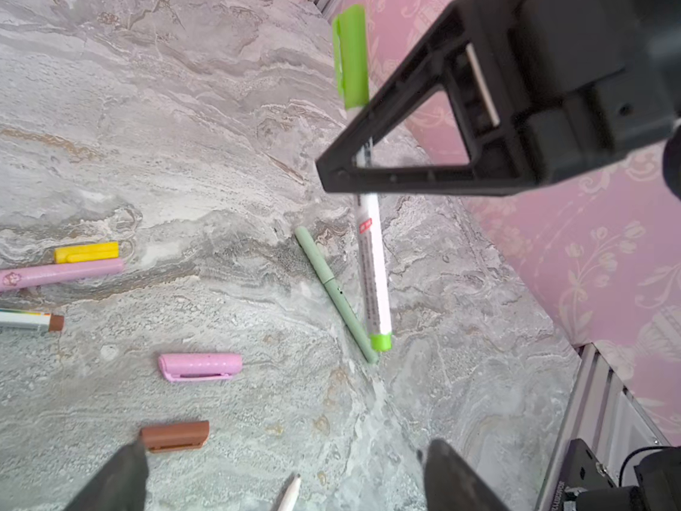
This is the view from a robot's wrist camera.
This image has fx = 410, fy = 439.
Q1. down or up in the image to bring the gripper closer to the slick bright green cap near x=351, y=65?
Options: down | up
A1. up

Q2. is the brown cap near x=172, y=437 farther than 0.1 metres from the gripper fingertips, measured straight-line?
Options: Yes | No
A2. Yes

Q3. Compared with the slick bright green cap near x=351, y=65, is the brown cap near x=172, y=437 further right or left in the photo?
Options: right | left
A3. left

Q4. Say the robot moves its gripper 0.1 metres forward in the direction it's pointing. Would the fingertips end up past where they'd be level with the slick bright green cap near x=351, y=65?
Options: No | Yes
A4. No

